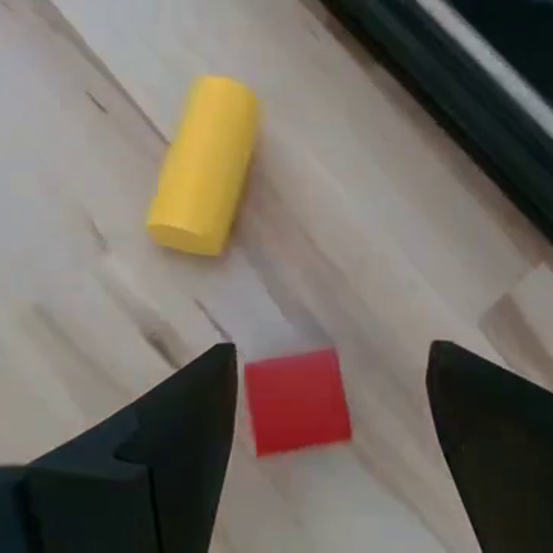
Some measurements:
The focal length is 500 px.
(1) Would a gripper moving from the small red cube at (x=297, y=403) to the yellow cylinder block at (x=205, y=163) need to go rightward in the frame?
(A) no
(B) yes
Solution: A
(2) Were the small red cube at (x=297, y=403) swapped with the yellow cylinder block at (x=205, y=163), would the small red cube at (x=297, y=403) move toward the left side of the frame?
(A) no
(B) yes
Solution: B
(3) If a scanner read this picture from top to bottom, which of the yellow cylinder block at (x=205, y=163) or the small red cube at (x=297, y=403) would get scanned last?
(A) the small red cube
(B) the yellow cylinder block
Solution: A
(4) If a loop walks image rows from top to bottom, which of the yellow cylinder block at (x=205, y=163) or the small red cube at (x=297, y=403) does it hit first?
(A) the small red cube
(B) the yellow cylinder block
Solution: B
